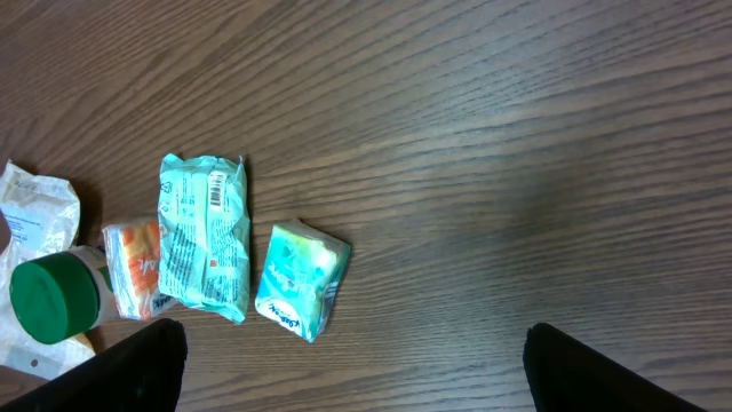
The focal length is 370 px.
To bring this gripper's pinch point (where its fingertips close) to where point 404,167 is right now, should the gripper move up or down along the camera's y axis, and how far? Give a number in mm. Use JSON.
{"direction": "up", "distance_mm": 59}

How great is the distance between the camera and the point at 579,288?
22.0cm

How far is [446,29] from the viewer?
0.224 meters

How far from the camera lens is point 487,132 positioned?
0.225 metres

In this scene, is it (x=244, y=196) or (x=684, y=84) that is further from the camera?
(x=244, y=196)

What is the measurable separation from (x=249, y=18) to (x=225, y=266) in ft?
0.605

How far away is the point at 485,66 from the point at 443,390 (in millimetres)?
219

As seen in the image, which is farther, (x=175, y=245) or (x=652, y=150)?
(x=175, y=245)

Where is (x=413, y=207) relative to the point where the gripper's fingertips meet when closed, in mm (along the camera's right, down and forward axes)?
(34, -32, 154)

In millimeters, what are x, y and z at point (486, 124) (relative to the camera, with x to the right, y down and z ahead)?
(75, -48, 224)

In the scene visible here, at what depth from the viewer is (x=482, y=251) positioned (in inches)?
9.33

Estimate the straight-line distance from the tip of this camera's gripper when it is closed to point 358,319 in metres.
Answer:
0.190

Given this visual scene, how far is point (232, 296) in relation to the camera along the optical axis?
28.2 cm

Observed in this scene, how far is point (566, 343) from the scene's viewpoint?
0.255 feet

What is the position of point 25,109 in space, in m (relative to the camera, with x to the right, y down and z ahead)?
(-0.344, -0.096, 0.375)

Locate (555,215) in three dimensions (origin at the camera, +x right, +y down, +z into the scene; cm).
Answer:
(11.4, 0.7, 21.9)

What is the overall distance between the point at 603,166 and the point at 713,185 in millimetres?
51

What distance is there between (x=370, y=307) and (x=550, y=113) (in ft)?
0.571

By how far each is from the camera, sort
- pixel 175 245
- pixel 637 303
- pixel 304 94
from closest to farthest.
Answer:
pixel 637 303 → pixel 304 94 → pixel 175 245

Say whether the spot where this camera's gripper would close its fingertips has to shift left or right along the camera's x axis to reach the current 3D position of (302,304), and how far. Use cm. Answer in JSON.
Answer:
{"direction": "left", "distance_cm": 4.1}

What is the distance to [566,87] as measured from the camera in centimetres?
20.7

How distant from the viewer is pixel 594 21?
197 millimetres

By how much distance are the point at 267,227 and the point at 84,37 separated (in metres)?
0.246

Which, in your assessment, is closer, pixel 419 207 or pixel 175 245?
pixel 419 207

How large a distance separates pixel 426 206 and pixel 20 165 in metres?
0.435

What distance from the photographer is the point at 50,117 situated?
36.3 cm

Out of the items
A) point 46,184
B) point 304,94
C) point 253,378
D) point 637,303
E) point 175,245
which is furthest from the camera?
point 46,184
